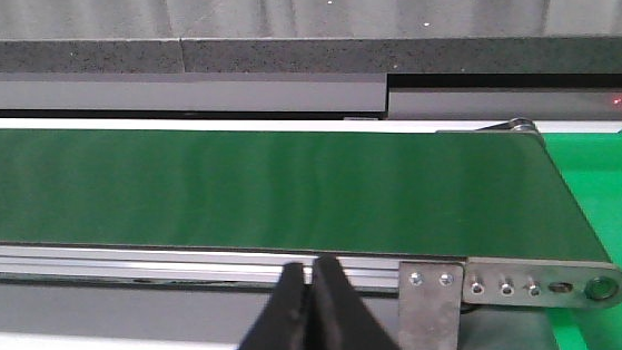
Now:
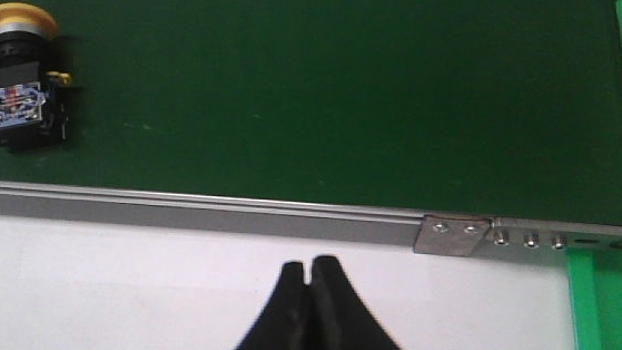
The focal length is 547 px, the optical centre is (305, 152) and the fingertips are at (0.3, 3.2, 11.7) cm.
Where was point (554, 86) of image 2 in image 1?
[501, 183]
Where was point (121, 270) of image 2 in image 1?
out of view
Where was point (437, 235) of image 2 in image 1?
[417, 304]
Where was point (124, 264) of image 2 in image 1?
out of view
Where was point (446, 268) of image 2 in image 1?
out of view
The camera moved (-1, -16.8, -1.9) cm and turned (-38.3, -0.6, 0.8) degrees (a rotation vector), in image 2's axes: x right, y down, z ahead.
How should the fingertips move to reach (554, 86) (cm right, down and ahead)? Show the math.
In image 1: (501, 183)
Lens distortion: small
Without the rotation = (501, 183) rotated by (38.3, 0.6, -0.8) degrees = (550, -237)
Shift in y = -237 − 86 = -323 px
Pixels from centre = -237 − 152 = -389 px
Depth = (focal length × move down − pixels from centre × move ahead) ÷ shift = (547 × (-16.8) − (-389) × (-1.9)) ÷ (-323) = (-9189.6 − 739.1) ÷ (-323) = -9928.7 ÷ (-323) = 30.7 cm
Right of the camera ≈ 13.8 cm
Down from the camera ≈ -3.6 cm
Offset = (right, down, depth) − fingertips = (13.8, -3.6, 30.7) − (0.3, 3.2, 11.7) = (13.5, -6.8, 19.0) cm
Between the fingers? no
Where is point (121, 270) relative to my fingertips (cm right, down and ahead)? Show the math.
In image 1: out of view, so can't triangulate
Depth by eye ≈ 34.9 cm
Right of the camera = (x − centre x) × depth ÷ focal length = (121 − 305) × 34.9 ÷ 547 = -11.7 cm
Down from the camera = (y − centre y) × depth ÷ focal length = (270 − 152) × 34.9 ÷ 547 = 7.5 cm
Offset = (right, down, depth) − fingertips = (-11.7, 7.5, 34.9) − (0.3, 3.2, 11.7) = (-12.0, 4.3, 23.2) cm
Between the fingers? no
